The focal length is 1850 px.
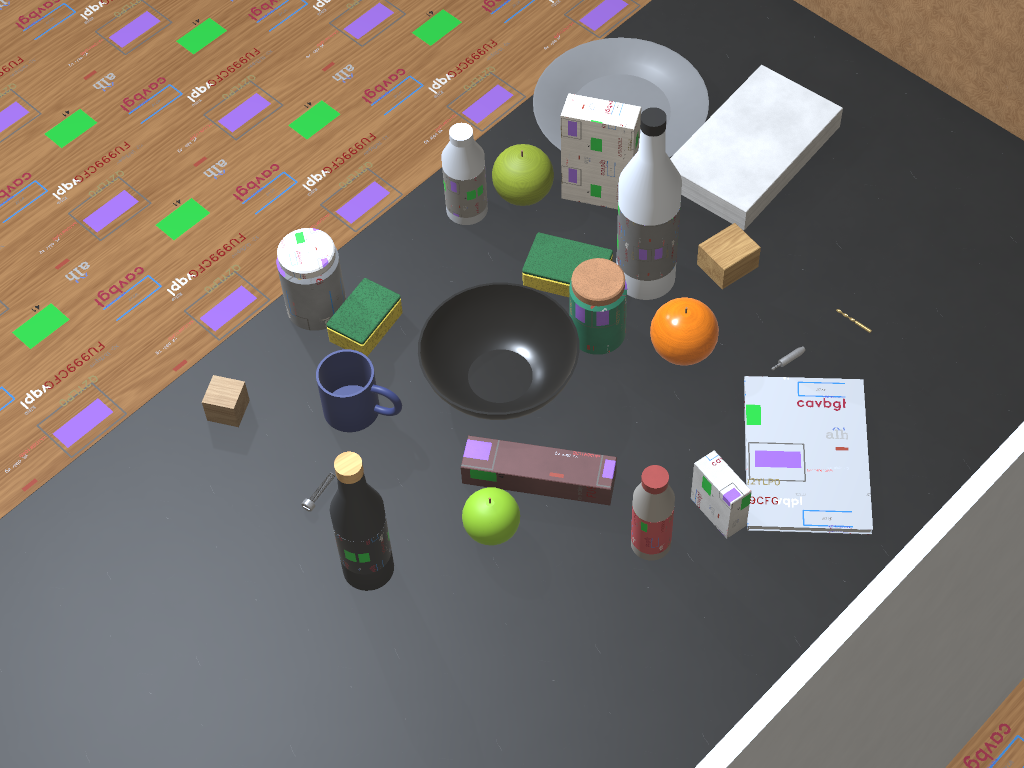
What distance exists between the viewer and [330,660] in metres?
2.088

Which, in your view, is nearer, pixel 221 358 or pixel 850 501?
pixel 850 501

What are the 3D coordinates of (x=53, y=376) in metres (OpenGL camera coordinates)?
(-0.794, 0.013, -3.207)

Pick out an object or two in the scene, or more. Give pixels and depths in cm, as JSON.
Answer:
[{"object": "jar", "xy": [598, 305], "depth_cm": 222.6}, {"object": "sponge", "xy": [364, 317], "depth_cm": 230.9}]

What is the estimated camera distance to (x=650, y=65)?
2.572m

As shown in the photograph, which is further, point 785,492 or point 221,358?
point 221,358

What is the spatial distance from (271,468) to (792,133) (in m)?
0.823

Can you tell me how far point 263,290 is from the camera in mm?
3299

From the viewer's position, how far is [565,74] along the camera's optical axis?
2.563 m

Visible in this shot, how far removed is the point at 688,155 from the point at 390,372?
498mm

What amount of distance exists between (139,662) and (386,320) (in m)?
0.527

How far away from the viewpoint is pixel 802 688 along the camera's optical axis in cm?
166.5

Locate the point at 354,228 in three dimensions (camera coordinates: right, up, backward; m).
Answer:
(-0.287, 0.283, -3.372)

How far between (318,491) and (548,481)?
27.5cm

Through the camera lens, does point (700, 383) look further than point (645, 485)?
Yes

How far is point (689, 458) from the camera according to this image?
222.4 cm

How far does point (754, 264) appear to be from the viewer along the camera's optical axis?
237.1cm

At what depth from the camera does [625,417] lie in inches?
88.97
